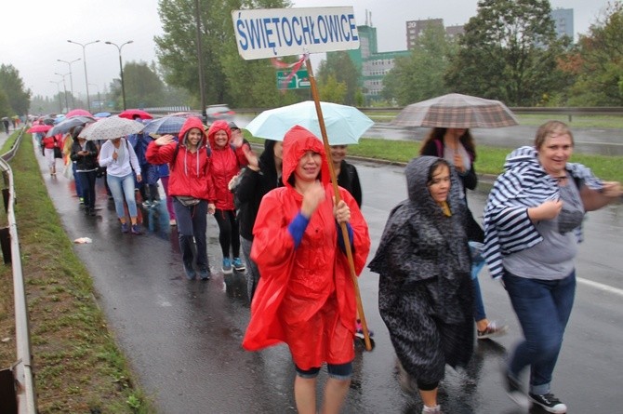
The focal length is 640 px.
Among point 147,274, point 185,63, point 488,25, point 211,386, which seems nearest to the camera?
point 211,386

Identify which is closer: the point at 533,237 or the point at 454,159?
the point at 533,237

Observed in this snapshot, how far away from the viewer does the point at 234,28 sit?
11.4 ft

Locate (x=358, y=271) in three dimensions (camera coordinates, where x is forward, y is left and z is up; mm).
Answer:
(3529, -258, -353)

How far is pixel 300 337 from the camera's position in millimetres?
3381

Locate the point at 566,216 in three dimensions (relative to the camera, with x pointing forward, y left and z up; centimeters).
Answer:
(365, -145, -5)

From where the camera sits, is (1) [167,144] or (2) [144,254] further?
(2) [144,254]

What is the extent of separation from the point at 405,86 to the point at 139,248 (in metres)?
52.5

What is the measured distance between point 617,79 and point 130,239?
97.9 feet

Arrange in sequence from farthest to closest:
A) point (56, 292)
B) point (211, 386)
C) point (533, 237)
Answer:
point (56, 292)
point (211, 386)
point (533, 237)

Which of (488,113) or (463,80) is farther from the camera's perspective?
(463,80)

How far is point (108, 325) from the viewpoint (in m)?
5.89

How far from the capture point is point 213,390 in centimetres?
450

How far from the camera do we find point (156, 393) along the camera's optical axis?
447cm

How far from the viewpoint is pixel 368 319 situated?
5.84 m

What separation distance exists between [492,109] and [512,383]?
7.04 ft

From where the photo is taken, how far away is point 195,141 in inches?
277

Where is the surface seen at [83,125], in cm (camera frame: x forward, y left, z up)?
(1351, 480, 172)

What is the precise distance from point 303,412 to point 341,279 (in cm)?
77

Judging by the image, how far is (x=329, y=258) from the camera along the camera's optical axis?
339 centimetres

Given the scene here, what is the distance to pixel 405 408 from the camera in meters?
4.11

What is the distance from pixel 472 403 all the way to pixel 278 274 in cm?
172

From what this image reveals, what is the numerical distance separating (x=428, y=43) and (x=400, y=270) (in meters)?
69.8
